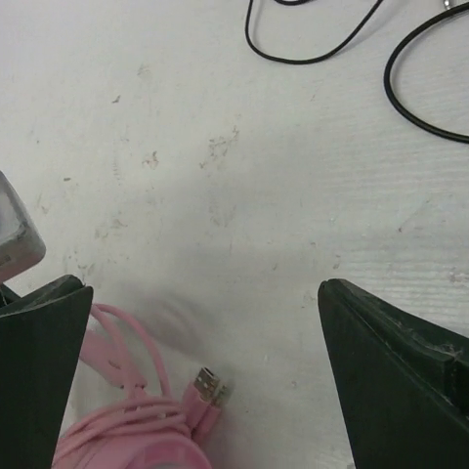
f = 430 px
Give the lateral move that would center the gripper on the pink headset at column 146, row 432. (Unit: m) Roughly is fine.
From here, 0.03 metres to the left.

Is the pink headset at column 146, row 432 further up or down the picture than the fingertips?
The pink headset at column 146, row 432 is further down in the picture.

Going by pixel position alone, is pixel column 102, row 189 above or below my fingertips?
In the image, pixel column 102, row 189 is above the fingertips.

